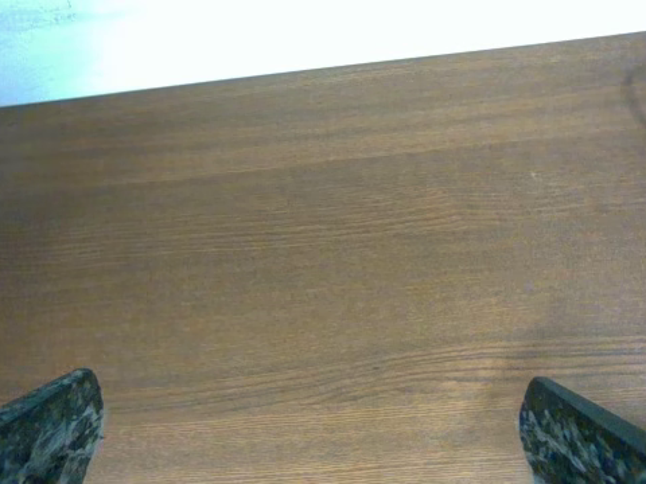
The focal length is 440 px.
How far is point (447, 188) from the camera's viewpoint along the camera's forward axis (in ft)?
1.676

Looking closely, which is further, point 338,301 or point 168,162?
point 168,162

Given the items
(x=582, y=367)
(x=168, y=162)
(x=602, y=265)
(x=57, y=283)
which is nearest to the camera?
(x=582, y=367)

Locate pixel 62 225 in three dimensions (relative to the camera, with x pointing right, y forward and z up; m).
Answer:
(-0.319, 0.530, 0.021)

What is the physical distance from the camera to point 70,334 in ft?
1.569

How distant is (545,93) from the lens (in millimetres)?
550

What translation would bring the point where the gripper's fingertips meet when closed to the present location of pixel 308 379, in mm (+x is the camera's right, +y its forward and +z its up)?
(-13, 347, -106)

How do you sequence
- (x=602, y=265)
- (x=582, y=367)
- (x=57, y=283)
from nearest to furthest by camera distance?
(x=582, y=367)
(x=602, y=265)
(x=57, y=283)

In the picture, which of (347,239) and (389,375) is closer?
(389,375)

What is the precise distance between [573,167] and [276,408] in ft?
1.411

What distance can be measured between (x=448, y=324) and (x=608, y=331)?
0.521 ft

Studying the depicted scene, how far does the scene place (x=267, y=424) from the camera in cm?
42.9

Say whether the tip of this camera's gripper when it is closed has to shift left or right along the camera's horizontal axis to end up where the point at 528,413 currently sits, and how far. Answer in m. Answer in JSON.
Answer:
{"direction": "right", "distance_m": 0.046}

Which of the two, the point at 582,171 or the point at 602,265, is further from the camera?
the point at 582,171

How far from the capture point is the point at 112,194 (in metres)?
0.541

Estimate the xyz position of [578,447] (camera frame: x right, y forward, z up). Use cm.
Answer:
(4.6, 7.8, -3.7)

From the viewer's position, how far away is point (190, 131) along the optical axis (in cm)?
56.8

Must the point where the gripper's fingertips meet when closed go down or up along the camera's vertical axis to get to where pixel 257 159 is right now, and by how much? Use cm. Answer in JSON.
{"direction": "up", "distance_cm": 13.7}

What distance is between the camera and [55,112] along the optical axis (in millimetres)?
596

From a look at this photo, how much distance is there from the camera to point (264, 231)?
50.8 centimetres

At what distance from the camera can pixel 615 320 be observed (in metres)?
0.442

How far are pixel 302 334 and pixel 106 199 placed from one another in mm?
299

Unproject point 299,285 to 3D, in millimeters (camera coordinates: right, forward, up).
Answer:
(-26, 480, -48)

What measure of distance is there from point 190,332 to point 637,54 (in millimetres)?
653

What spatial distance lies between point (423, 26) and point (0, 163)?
577mm

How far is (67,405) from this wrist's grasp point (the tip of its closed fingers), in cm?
4.8

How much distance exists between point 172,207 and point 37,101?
0.920 feet
